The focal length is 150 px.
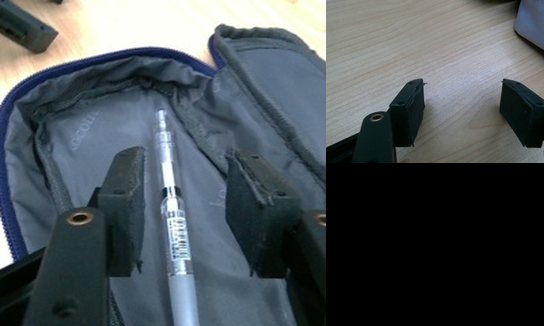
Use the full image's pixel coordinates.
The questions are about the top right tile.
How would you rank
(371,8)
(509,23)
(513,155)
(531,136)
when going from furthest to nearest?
(371,8)
(509,23)
(513,155)
(531,136)

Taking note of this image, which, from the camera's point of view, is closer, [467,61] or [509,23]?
[467,61]

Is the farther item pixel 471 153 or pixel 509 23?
pixel 509 23

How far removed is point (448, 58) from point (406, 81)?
42mm

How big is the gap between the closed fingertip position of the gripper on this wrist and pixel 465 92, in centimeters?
0.5

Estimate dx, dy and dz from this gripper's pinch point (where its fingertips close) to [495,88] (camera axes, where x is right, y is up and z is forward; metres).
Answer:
(0.028, 0.002, 0.002)

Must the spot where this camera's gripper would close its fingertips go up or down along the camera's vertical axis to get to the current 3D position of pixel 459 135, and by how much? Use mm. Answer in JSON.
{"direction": "down", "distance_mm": 29}

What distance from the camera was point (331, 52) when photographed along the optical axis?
145mm

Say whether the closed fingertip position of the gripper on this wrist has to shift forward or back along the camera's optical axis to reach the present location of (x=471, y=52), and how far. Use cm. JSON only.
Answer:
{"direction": "forward", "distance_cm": 2.2}

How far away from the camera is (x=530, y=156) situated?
0.287 feet

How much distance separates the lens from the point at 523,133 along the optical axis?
6.7cm

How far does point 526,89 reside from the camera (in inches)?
2.91

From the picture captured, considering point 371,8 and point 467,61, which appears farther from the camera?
point 371,8

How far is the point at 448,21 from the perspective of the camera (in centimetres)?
15.8

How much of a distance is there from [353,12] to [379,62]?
85 mm

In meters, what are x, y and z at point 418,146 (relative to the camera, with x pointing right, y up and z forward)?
(-0.010, -0.042, 0.097)

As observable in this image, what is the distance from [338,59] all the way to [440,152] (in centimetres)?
12.0

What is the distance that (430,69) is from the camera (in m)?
0.128

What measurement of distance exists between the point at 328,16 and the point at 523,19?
205mm

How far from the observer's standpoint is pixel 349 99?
119 millimetres

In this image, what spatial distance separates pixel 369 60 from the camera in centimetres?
13.7

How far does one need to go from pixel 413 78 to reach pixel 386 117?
6.0cm

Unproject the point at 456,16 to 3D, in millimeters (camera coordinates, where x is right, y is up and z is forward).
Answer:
(25, 72, 161)

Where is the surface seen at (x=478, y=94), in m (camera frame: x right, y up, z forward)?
(0.034, -0.010, 0.113)

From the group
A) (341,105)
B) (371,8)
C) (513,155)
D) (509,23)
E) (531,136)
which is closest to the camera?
(531,136)

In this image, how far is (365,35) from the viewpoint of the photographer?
0.506ft

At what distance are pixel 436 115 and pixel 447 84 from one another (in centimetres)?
2.7
